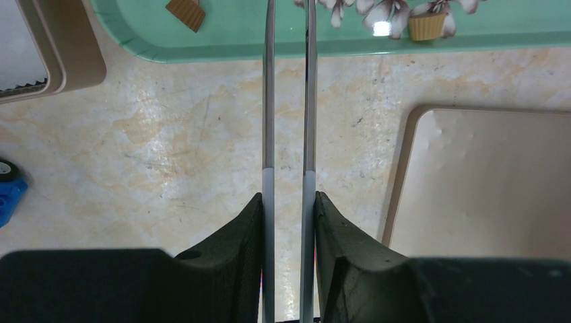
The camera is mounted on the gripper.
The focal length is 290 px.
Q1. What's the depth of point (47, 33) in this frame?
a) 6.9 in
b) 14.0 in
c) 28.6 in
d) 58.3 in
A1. a

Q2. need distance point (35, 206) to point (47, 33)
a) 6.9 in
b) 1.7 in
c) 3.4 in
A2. a

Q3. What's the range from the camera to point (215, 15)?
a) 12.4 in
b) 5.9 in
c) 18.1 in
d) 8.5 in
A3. d

